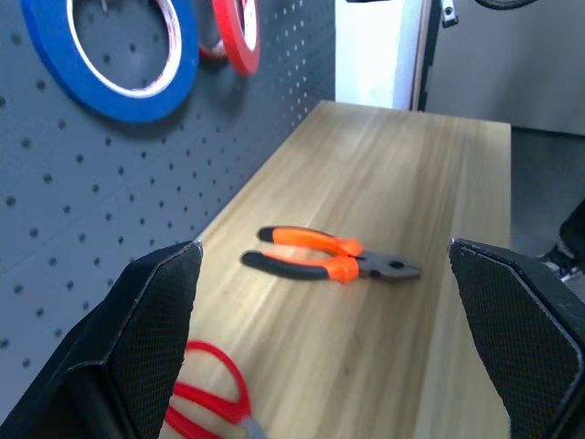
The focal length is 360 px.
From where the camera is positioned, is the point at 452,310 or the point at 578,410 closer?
the point at 578,410

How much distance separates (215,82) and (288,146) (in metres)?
0.181

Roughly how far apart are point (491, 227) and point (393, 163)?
5.76 inches

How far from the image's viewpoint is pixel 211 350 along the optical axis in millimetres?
273

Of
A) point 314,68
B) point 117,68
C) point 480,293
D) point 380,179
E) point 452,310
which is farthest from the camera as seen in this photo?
point 314,68

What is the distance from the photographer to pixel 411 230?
36.4 cm

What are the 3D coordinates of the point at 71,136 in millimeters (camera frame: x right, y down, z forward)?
(-137, -54, 223)

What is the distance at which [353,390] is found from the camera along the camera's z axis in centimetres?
25.1

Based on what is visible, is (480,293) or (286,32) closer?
(480,293)

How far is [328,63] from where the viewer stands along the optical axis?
0.606 metres

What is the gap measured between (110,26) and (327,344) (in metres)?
0.265

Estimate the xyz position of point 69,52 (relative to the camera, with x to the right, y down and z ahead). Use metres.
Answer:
(-0.122, -0.094, 0.197)

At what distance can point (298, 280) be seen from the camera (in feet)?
1.070

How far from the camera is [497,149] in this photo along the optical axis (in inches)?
18.46

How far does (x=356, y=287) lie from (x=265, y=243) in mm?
101

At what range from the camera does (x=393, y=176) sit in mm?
435

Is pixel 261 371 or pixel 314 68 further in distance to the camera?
pixel 314 68

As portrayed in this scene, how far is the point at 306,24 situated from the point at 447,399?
0.475m

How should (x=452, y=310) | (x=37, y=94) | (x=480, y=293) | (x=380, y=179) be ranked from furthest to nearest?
(x=380, y=179), (x=452, y=310), (x=37, y=94), (x=480, y=293)

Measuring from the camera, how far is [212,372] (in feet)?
0.877

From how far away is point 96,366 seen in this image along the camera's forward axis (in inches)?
2.23

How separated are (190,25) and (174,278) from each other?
0.245 meters

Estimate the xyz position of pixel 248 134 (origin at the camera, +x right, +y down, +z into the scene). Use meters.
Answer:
(-0.050, -0.102, 0.424)
